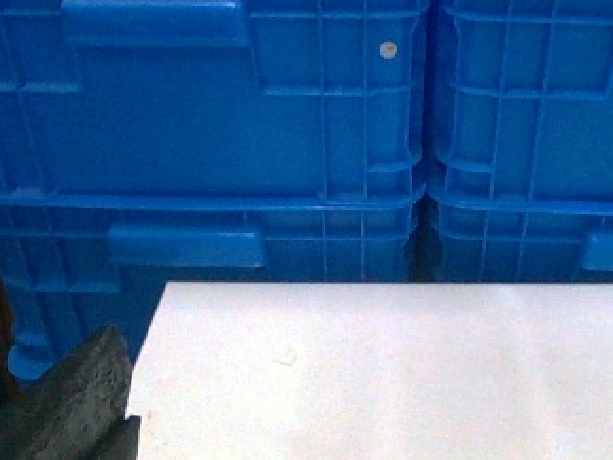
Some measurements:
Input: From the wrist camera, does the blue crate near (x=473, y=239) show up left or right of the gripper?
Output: Right.
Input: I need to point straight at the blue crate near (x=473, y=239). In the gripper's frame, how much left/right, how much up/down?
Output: Right by 54 millimetres / down by 227 millimetres.
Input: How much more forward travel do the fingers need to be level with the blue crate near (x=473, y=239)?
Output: 351 millimetres.
